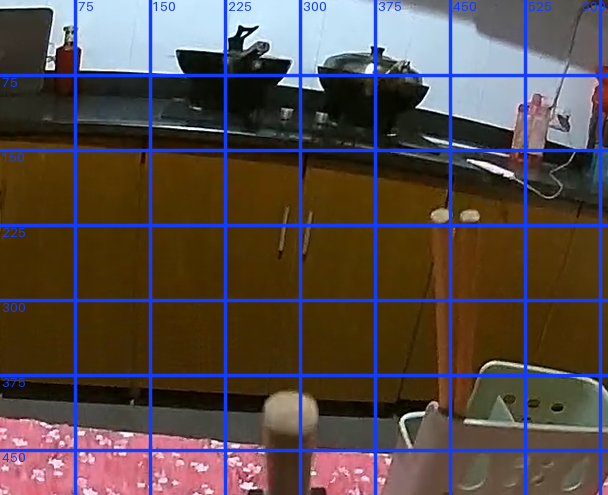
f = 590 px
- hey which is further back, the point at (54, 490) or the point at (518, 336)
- the point at (518, 336)
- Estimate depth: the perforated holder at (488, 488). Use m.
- approx. 0.29 m
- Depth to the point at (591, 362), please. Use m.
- approx. 1.74 m
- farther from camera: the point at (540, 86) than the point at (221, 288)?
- yes
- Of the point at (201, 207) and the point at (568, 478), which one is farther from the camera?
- the point at (201, 207)
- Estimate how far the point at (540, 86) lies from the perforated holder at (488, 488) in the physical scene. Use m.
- approx. 2.05 m
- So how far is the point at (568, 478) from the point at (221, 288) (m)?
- approx. 1.22 m
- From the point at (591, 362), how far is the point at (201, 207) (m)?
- approx. 1.32 m
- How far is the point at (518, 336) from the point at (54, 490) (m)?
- approx. 1.54 m
